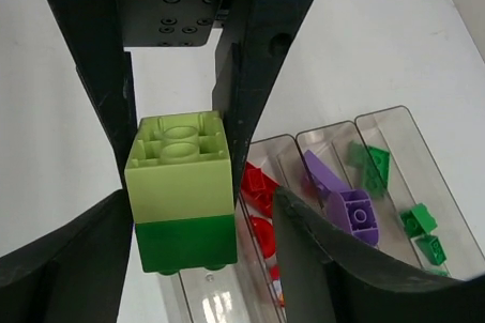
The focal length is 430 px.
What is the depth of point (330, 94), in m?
0.559
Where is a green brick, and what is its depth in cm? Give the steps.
Position in the image: (173, 246)
Edges: (139, 250), (235, 240)
Apparent size = sqrt((235 - 139)**2 + (250 - 240)**2) = 97 px
Physical size ~ 3.2 cm
Depth = focal length * physical size / apparent size = 430 * 3.2 / 97 = 14.2 cm
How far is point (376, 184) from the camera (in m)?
0.504
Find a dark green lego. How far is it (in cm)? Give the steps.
Position in the image: (419, 220)
Edges: (404, 228), (430, 215)
Apparent size = sqrt((430 - 404)**2 + (228 - 215)**2) = 29 px
Physical size ~ 3.2 cm
Depth = focal length * physical size / apparent size = 430 * 3.2 / 29 = 47.4 cm
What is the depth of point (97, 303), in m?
0.104
